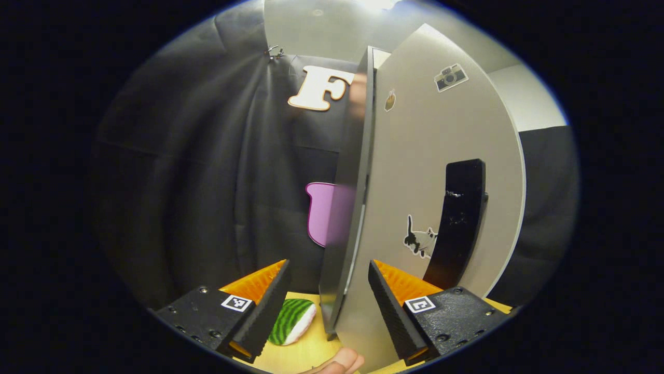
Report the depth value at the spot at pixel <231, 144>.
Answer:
47.8 cm.
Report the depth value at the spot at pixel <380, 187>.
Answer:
25.3 cm.
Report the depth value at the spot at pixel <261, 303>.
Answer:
6.7 cm.
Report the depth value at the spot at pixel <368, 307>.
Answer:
19.5 cm.
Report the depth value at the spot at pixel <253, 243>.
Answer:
58.4 cm.
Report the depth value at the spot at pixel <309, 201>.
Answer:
63.5 cm.
